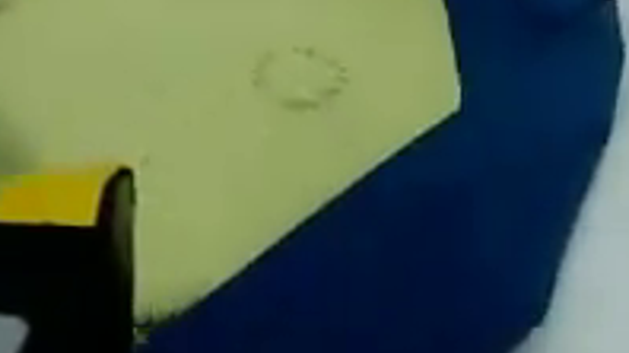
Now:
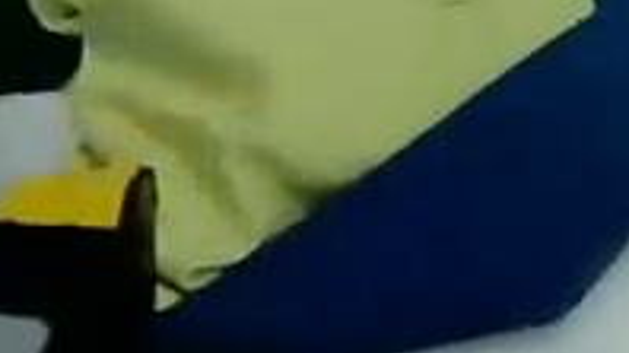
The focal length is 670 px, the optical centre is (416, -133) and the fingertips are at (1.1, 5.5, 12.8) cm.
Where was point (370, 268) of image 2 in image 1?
out of view
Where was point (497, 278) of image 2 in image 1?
out of view
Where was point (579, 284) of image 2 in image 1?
out of view
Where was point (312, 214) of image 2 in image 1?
[153, 343]
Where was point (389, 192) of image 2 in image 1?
[240, 312]
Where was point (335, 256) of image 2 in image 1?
out of view
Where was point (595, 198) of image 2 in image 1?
[470, 309]
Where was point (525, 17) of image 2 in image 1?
[392, 109]
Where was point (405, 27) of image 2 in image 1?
[252, 131]
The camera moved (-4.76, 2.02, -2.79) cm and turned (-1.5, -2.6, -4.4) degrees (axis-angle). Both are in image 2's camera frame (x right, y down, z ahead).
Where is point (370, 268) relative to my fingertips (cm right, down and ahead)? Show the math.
Same point in image 1: out of view, so can't triangulate
Estimated depth ≈ 16.6 cm
Right of the camera ≈ -1.3 cm
Down from the camera ≈ 11.4 cm
Offset = (right, down, depth) - fingertips = (-1.3, 11.4, 16.6) - (1.1, 5.5, 12.8) = (-2.4, 5.9, 3.8) cm
Is that point where the fingertips would close? no
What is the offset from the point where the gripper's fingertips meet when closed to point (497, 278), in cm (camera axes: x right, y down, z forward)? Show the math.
Same point in image 1: out of view, so can't triangulate
Estimated depth ≈ 16.5 cm
Right of the camera ≈ 2.3 cm
Down from the camera ≈ 11.7 cm
Offset = (right, down, depth) - fingertips = (2.3, 11.7, 16.5) - (1.1, 5.5, 12.8) = (1.2, 6.2, 3.7) cm
Is that point where the fingertips would close? no
